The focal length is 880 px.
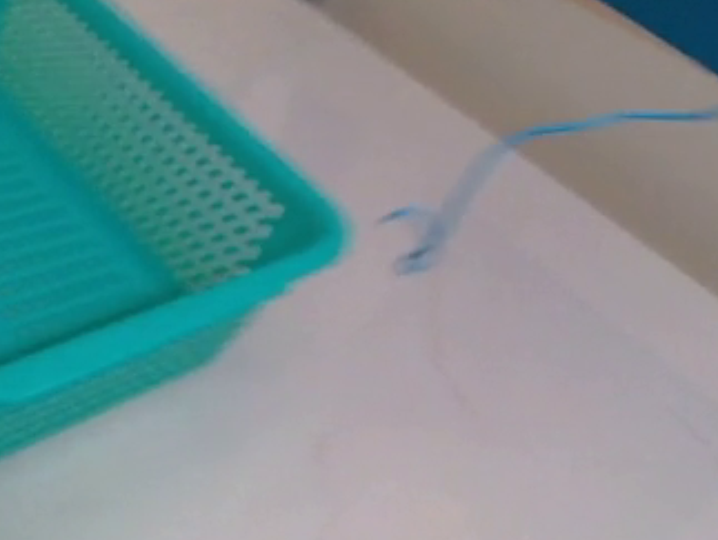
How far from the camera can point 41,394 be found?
0.291m

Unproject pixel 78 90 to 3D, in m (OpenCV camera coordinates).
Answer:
(-0.165, -0.105, 0.513)

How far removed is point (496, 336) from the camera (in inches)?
22.83

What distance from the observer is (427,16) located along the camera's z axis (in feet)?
2.927

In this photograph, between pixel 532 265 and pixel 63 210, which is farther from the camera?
pixel 532 265

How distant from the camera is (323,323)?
529mm

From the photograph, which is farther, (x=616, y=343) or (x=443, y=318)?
(x=616, y=343)

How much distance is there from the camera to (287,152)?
65.8 cm

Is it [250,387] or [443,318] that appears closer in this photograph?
[250,387]

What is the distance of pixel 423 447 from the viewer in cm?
48.0

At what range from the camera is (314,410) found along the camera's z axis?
47.2cm

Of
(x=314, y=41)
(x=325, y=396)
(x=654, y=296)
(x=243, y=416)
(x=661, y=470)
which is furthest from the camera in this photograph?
(x=314, y=41)

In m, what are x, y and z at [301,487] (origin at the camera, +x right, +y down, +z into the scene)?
(-0.029, 0.109, 0.430)

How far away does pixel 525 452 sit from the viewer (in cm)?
50.7

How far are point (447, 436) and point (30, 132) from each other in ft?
1.036

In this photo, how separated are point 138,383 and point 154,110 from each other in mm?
158

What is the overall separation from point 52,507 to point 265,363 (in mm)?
149

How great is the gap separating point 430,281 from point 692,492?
8.35 inches

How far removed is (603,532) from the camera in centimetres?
48.2

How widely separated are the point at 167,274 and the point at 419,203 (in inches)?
9.55

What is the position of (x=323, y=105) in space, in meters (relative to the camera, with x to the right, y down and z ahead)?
(-0.030, -0.135, 0.730)

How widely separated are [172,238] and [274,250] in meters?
0.073

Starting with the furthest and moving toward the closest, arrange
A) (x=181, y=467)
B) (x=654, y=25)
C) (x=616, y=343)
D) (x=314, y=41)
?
1. (x=314, y=41)
2. (x=654, y=25)
3. (x=616, y=343)
4. (x=181, y=467)
